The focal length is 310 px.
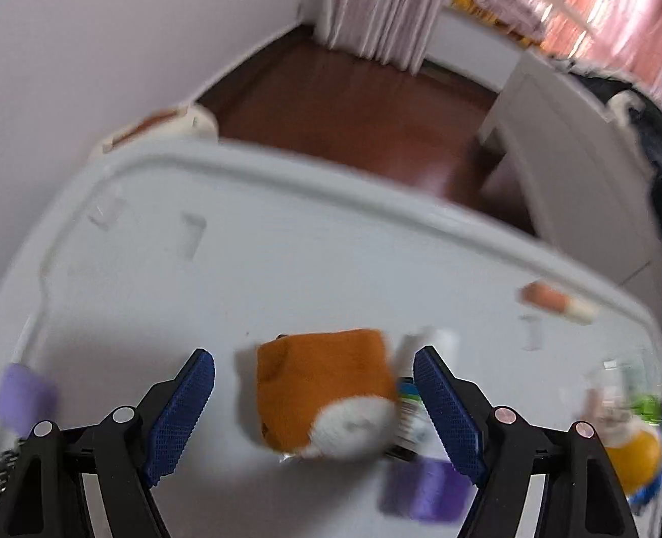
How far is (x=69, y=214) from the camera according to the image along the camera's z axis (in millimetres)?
139

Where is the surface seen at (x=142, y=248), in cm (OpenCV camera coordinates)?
(-10.3, -1.2, 14.8)

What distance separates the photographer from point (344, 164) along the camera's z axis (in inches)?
33.85

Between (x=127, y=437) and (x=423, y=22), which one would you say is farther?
(x=423, y=22)

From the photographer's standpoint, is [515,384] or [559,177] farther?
[559,177]

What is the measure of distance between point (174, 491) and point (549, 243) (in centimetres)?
84.6

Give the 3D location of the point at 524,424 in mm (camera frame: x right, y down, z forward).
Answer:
(55, 43, 67)

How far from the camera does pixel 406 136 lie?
3.366 ft

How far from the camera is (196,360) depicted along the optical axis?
9.8 centimetres

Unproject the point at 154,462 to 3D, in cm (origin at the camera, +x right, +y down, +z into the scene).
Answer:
(-4.4, 4.9, 5.7)

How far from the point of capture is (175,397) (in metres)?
0.078

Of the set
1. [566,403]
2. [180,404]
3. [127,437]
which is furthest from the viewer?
[566,403]

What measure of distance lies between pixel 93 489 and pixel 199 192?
0.176 metres

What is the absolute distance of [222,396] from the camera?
0.122 metres

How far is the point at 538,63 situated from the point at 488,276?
106.7cm

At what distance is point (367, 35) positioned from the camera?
124.2cm

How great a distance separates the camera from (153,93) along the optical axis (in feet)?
1.667

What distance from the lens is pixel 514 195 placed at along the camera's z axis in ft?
3.296

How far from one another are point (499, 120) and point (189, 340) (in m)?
1.292

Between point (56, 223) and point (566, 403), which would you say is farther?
point (566, 403)

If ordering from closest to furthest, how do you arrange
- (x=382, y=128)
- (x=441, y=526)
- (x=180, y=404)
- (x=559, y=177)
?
(x=180, y=404) → (x=441, y=526) → (x=559, y=177) → (x=382, y=128)

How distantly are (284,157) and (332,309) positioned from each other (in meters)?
0.109

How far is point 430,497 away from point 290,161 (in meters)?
0.207
